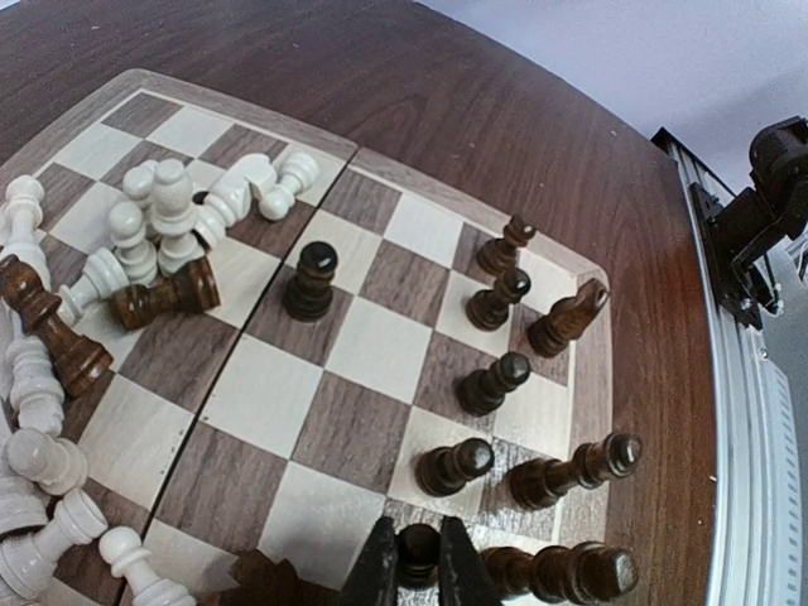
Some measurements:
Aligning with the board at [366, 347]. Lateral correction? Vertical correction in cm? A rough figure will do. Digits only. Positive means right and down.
-2, -2
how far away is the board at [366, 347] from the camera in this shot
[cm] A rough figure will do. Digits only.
14
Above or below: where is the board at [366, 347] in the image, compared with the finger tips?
above
